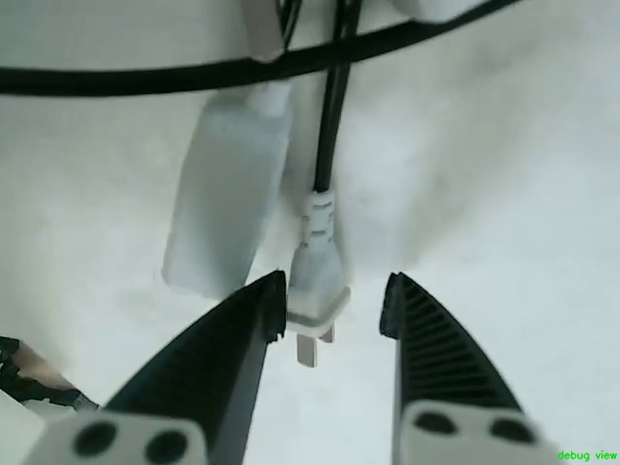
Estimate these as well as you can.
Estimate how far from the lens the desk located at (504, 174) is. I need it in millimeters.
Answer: Looks like 114 millimetres.
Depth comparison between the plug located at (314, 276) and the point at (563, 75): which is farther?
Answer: It would be the plug located at (314, 276).
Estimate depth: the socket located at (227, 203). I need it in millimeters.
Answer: The depth is 112 millimetres.
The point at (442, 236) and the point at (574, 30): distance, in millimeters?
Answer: Just about 59 millimetres.
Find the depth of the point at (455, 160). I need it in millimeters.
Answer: That's 115 millimetres.
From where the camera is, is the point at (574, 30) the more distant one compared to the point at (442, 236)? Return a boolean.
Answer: False
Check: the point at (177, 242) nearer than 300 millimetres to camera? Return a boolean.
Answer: True
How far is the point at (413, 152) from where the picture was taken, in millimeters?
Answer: Roughly 116 millimetres from the viewpoint.
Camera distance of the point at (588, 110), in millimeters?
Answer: 102 millimetres, roughly.
